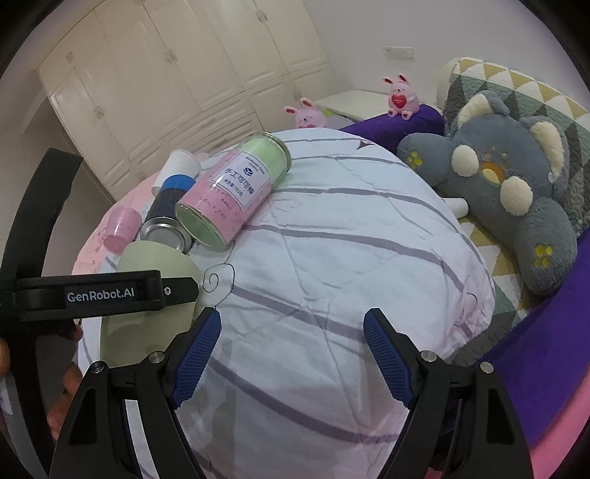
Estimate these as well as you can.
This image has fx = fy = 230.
(1) How far is the spot at (125, 367) from where the picture was taken?
Solution: 6.2 centimeters
(2) Is distance camera to the spot at (290, 267) smaller than 10 centimeters? Reply YES or NO.
Solution: NO
(3) distance from camera to the spot at (239, 164)?
Solution: 20.5 centimeters
